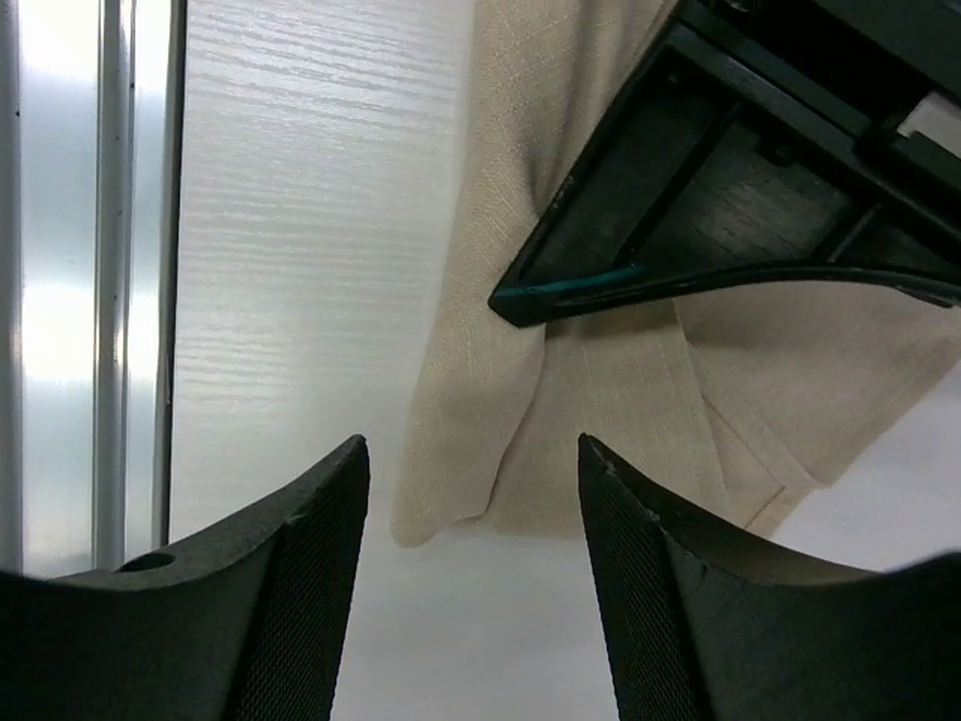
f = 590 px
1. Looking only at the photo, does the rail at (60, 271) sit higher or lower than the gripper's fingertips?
The rail at (60, 271) is higher in the photo.
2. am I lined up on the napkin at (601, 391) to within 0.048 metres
No.
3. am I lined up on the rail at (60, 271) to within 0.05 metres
No.
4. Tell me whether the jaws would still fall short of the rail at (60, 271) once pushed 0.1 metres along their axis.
No.
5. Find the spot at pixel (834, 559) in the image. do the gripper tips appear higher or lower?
The gripper tips are higher in the image.
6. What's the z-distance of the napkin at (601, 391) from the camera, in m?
The camera is separated from the napkin at (601, 391) by 0.211 metres.
